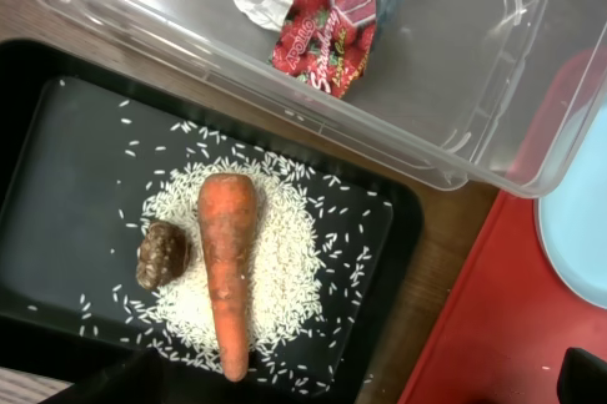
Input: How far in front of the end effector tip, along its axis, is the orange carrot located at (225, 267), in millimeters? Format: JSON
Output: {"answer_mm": 149}
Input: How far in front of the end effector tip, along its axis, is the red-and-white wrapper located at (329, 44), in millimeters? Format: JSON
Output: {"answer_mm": 214}
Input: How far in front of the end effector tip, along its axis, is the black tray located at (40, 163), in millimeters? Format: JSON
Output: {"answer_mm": 178}
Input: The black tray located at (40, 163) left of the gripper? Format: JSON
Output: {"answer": true}
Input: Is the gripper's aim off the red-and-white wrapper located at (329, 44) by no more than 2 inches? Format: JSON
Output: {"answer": false}
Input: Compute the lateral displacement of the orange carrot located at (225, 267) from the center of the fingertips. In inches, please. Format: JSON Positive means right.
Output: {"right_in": -3.5}
